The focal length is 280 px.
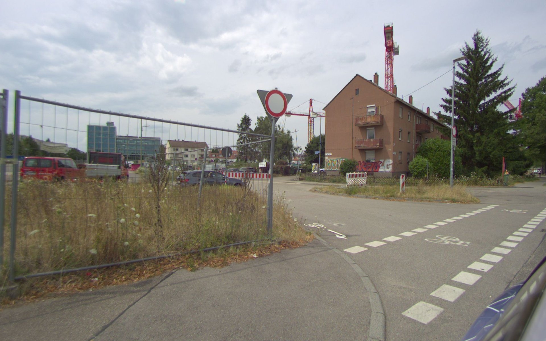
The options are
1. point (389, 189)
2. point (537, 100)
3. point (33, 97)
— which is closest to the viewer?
point (33, 97)

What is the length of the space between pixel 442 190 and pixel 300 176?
20.7m

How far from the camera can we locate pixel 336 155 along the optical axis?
38406mm

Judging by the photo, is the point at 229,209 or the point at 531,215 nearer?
the point at 229,209

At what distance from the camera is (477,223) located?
7994 millimetres

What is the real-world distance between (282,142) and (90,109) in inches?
2139

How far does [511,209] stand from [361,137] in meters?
25.7

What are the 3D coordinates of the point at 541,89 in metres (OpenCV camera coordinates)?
(47.09, -12.91, 48.92)

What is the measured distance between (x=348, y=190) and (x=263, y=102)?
38.2ft

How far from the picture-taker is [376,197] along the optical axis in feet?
48.8

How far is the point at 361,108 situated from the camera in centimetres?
3608

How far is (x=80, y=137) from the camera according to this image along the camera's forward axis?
10.4 feet

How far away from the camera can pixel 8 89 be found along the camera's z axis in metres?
2.77

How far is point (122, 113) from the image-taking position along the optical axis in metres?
3.46

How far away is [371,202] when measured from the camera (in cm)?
1315

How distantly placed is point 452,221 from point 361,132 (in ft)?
95.6

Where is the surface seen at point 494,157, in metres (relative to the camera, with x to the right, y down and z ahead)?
(26.91, -1.12, 33.79)

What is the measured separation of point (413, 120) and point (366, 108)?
7870mm

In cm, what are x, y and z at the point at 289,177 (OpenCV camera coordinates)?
(272, 136, 3846)

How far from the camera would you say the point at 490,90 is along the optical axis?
1394 inches

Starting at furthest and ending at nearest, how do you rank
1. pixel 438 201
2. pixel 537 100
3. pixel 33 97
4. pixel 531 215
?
pixel 537 100
pixel 438 201
pixel 531 215
pixel 33 97

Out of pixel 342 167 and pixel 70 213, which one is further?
pixel 342 167

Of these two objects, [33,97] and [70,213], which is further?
[70,213]
